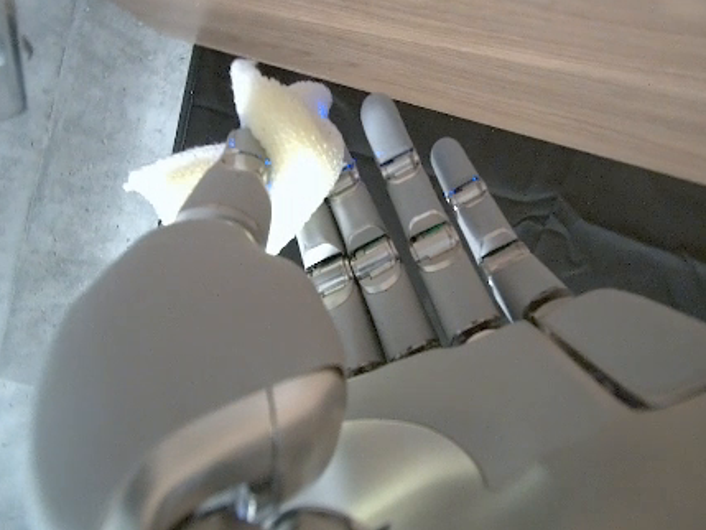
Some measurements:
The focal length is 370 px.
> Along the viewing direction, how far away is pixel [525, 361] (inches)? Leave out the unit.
2.6
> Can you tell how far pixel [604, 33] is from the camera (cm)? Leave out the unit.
21.0
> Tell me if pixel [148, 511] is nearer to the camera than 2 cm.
no
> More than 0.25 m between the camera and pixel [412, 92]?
yes
